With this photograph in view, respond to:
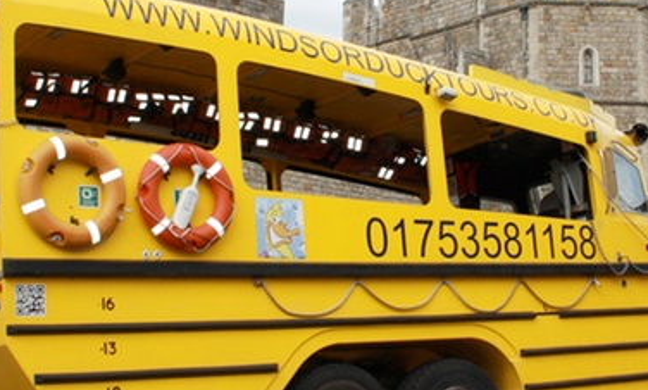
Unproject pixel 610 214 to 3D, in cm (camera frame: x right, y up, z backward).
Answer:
(237, -17, -986)

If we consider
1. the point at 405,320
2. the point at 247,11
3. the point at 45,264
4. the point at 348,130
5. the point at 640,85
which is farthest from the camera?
the point at 640,85

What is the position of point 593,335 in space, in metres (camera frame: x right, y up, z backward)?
(2.09, -1.09, -9.29)

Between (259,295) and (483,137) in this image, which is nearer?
(259,295)

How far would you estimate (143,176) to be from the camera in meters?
7.34

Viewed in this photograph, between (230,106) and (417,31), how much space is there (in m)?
30.4

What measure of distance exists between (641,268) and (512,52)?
997 inches

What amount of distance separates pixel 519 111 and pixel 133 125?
301cm

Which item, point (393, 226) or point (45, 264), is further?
point (393, 226)

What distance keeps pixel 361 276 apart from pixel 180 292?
4.34 feet

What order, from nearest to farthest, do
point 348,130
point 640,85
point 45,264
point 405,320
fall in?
point 45,264 → point 405,320 → point 348,130 → point 640,85

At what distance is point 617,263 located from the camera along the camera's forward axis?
380 inches

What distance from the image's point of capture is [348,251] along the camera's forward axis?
8.11 meters

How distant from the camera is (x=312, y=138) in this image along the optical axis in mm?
9824

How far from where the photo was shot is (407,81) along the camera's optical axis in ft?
29.4

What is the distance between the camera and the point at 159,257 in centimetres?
732

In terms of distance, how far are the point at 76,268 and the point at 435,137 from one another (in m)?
3.06

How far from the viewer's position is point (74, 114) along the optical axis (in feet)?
29.3

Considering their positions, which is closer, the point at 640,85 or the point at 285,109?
the point at 285,109

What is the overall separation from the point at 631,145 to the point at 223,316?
16.0ft

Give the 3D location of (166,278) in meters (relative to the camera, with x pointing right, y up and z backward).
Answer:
(-0.92, -0.49, -7.33)

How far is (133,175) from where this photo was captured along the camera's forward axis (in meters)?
7.40

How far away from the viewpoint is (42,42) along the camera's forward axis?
7.77 metres
